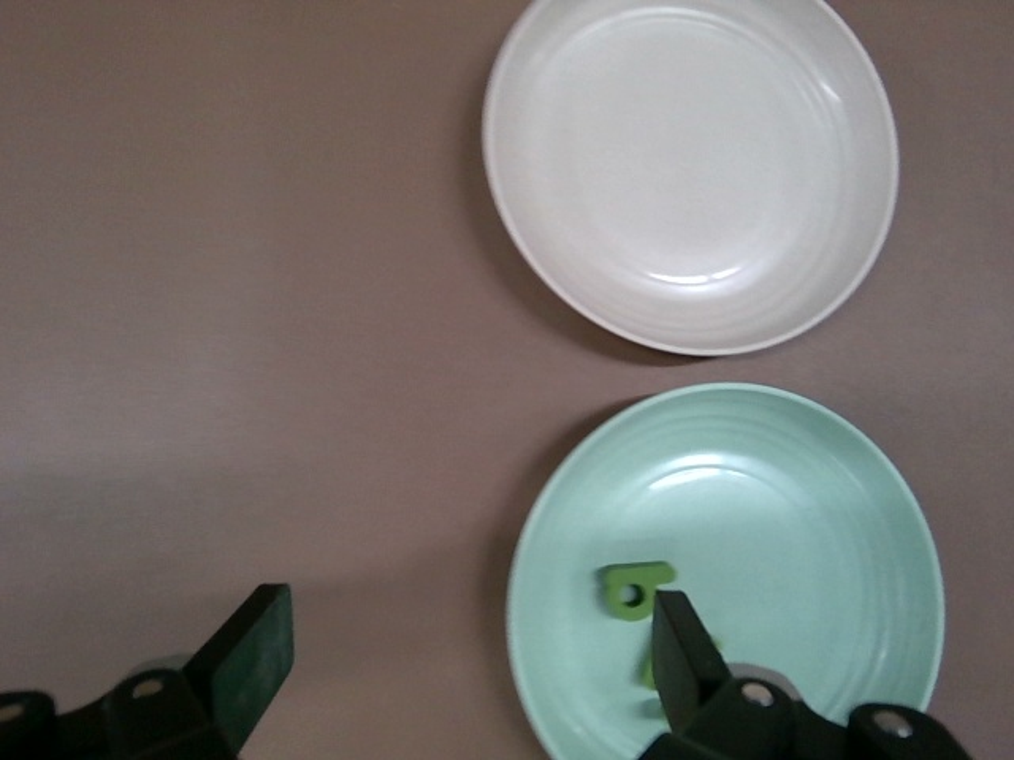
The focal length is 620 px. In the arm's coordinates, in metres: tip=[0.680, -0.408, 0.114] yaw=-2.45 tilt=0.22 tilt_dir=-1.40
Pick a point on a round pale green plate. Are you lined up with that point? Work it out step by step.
Round pale green plate: at (789, 529)
Spot straight below the gripper: (461, 550)
Gap right in the image ~ 0.157 m
Gap up in the image ~ 0.005 m
Image right, in the arm's axes = (cos(yaw), sin(yaw)) = (cos(-2.45), sin(-2.45)) = (-0.770, -0.638)
Image up, in the arm's axes = (-sin(yaw), cos(yaw)) = (0.638, -0.770)
Move = gap right * image right + gap up * image up = 0.157 * (-0.770, -0.638) + 0.005 * (0.638, -0.770) = (-0.118, -0.104) m
Goal = tip + move = (0.680, -0.408) + (-0.118, -0.104) = (0.562, -0.512) m
Distance to move = sqrt((-0.118)**2 + (-0.104)**2) = 0.157 m
Lined up (within 0.02 m)? 0.157 >= 0.02, so no
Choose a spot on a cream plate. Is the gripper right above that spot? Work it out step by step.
Cream plate: at (691, 154)
Spot straight below the gripper: (461, 550)
Gap right in the image ~ 0.116 m
Gap up in the image ~ 0.191 m
Image right, in the arm's axes = (cos(yaw), sin(yaw)) = (cos(-2.45), sin(-2.45)) = (-0.770, -0.638)
Image up, in the arm's axes = (-sin(yaw), cos(yaw)) = (0.638, -0.770)
Move = gap right * image right + gap up * image up = 0.116 * (-0.770, -0.638) + 0.191 * (0.638, -0.770) = (0.033, -0.221) m
Goal = tip + move = (0.680, -0.408) + (0.033, -0.221) = (0.713, -0.629) m
Distance to move = sqrt(0.033**2 + (-0.221)**2) = 0.223 m
Lined up (within 0.02 m)? 0.223 >= 0.02, so no
